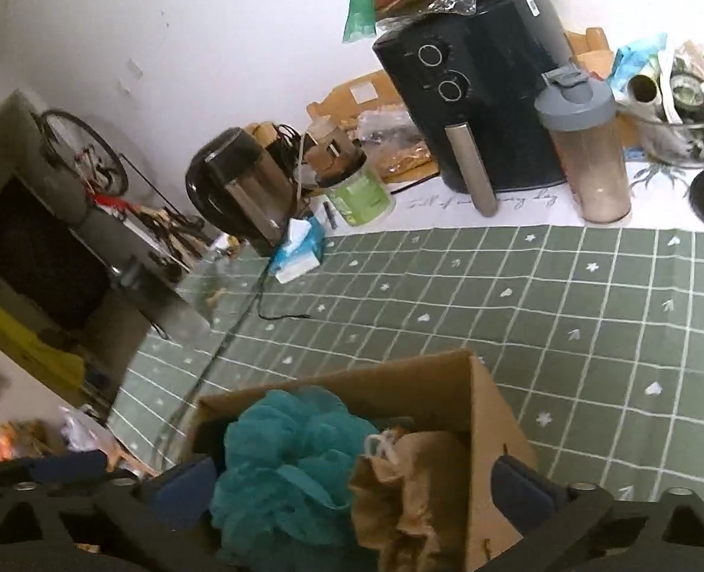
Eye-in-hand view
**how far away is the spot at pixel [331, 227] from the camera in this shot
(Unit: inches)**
Approximately 32.8 in.

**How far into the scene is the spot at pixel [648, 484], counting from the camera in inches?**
Approximately 10.2 in.

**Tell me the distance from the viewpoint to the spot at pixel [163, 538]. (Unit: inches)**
Approximately 2.6 in.

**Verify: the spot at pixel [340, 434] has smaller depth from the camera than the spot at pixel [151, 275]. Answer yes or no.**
Yes.

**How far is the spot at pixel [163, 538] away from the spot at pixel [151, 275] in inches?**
Approximately 29.4 in.

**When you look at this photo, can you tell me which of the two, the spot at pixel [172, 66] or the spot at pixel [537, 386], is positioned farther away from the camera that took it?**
The spot at pixel [172, 66].

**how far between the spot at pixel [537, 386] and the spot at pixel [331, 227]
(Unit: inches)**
Approximately 21.2 in.

